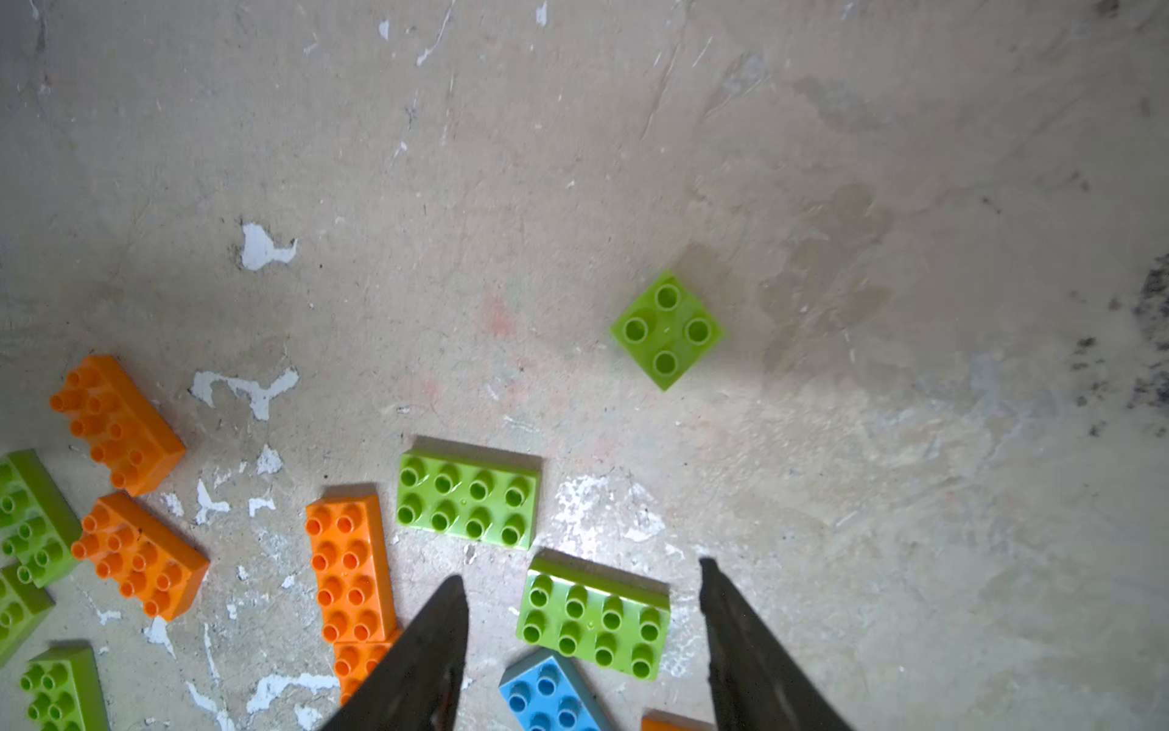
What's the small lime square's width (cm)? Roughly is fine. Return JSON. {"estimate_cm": 3}
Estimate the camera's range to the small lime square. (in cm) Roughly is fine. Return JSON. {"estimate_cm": 16}
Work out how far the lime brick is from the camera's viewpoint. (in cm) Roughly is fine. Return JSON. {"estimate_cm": 18}
